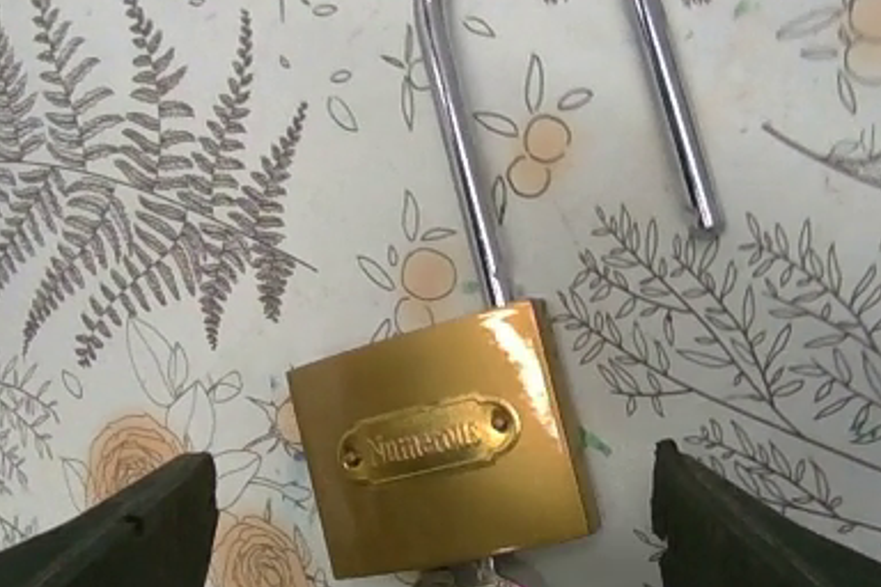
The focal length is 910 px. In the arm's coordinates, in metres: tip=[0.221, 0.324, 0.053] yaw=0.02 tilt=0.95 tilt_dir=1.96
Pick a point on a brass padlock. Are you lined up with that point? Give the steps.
Brass padlock: at (443, 443)
Going straight down, the gripper lands at: (481, 463)
Gap right in the image ≈ -0.007 m
Gap up in the image ≈ 0.003 m
Image right, in the arm's axes = (cos(yaw), sin(yaw)) = (cos(0.02), sin(0.02)) = (1.000, 0.020)
Image up, in the arm's axes = (-sin(yaw), cos(yaw)) = (-0.020, 1.000)
Move = gap right * image right + gap up * image up = -0.007 * (1.000, 0.020) + 0.003 * (-0.020, 1.000) = (-0.007, 0.003) m
New position = tip + move = (0.221, 0.324) + (-0.007, 0.003) = (0.214, 0.327) m
Length of the move = sqrt((-0.007)^2 + 0.003^2) = 0.008 m
Lined up (within 0.02 m)? 0.008 < 0.02, so yes
